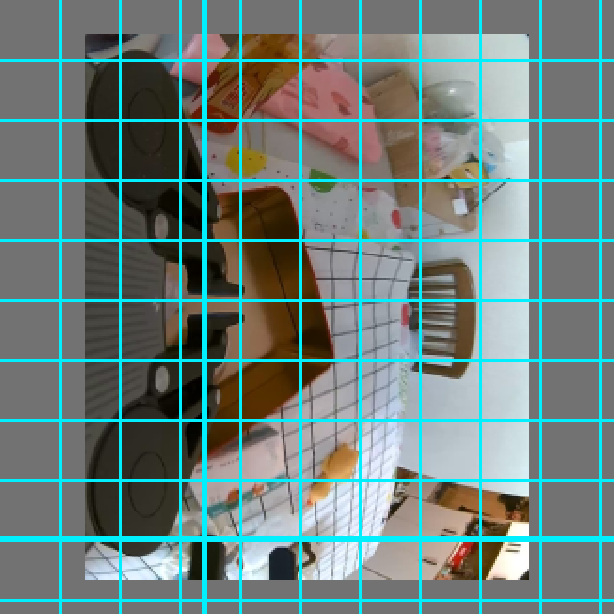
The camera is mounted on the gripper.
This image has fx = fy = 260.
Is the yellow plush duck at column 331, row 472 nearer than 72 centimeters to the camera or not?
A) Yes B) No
A)

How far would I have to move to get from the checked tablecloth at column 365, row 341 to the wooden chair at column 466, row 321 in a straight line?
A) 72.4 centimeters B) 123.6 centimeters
A)

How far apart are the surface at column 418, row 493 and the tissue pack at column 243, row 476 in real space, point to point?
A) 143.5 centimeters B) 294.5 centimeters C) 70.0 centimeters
B)

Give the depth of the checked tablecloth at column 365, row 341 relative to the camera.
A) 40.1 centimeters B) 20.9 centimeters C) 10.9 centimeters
A)

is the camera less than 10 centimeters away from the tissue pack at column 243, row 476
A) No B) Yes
A)

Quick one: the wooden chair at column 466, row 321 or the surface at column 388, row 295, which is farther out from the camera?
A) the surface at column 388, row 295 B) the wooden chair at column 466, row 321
B)

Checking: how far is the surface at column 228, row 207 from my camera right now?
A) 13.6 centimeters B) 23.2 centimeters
B)

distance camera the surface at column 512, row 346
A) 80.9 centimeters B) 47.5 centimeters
A)

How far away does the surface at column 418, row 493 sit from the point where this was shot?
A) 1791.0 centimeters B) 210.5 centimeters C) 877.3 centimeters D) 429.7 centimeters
B)

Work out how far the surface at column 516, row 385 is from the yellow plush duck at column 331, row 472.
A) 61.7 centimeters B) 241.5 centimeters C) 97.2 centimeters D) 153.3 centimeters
C)

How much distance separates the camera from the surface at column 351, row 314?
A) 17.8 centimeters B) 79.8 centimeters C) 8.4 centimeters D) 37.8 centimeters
D)

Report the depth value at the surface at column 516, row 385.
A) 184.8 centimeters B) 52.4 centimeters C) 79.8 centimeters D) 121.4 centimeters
C)

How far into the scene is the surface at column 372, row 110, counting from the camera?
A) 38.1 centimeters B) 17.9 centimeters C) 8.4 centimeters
A)

